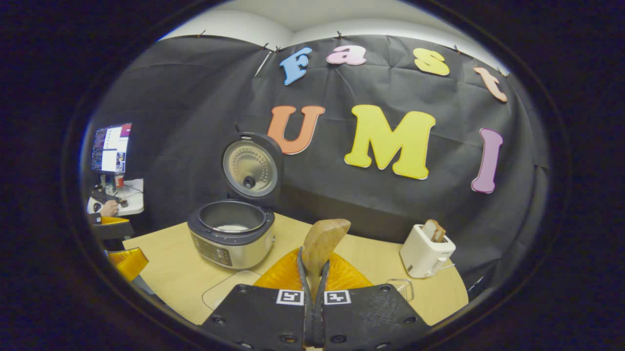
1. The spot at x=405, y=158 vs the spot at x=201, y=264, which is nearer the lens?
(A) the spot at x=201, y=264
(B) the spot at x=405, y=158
A
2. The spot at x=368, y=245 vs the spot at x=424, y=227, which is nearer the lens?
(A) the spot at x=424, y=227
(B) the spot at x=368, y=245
A
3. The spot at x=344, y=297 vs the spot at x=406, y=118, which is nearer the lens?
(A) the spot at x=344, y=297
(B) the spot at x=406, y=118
A
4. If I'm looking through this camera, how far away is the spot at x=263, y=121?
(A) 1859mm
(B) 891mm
B
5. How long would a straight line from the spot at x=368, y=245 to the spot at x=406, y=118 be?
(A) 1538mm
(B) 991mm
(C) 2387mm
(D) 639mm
D
